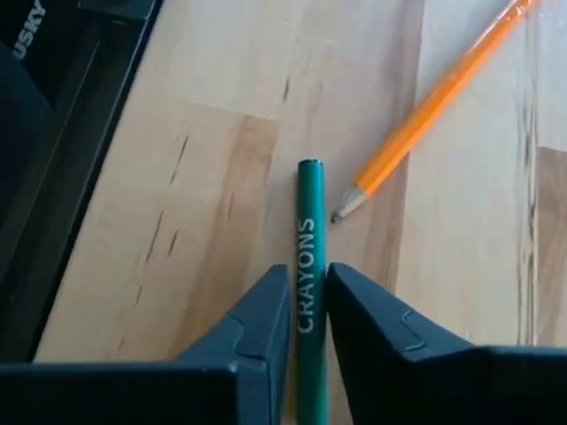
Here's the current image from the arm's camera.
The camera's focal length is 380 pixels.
Depth estimate for the orange pencil located at (435, 99), please. Answer in inches.
The orange pencil located at (435, 99) appears at a camera distance of 4.2 inches.

In this picture, how far from the camera is the black frame rail located at (88, 177) in inches?
The black frame rail located at (88, 177) is at a depth of 3.8 inches.

So how far is the spot at (561, 121) from the black frame rail located at (88, 177) in inches?
distance from the spot at (561, 121) to the black frame rail located at (88, 177) is roughly 5.3 inches

How much distance separates the camera from the green crayon located at (310, 237) in inches?
The range from the camera to the green crayon located at (310, 237) is 3.5 inches.

Taking depth into account, what's the distance between the green crayon located at (310, 237) and the spot at (267, 72) in inches?
Between the green crayon located at (310, 237) and the spot at (267, 72), the distance is 1.9 inches.

Which of the spot at (406, 56) and the spot at (239, 371) is at the front, depth-wise?
Of the spot at (406, 56) and the spot at (239, 371), the camera is closer to the spot at (239, 371).

Which of the spot at (97, 298) and the spot at (561, 121) is at the greater distance from the camera?
Of the spot at (97, 298) and the spot at (561, 121), the one sitting further away is the spot at (561, 121).

